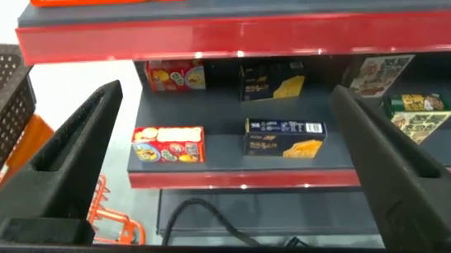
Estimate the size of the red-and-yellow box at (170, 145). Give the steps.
Real span ≈ 14.9 cm
Edges: (132, 145), (203, 145)
Span in the image = 203 - 132 = 71 px
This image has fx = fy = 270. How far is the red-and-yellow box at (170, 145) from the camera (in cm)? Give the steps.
Distance from the camera = focal length * real span / span in the image = 270 * 14.9 / 71 = 56.7 cm
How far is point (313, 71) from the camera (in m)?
0.72
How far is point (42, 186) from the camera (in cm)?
7.4
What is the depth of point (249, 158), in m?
0.64
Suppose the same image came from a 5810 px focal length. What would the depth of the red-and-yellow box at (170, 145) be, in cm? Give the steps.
Distance from the camera = focal length * real span / span in the image = 5810 * 14.9 / 71 = 1219.3 cm
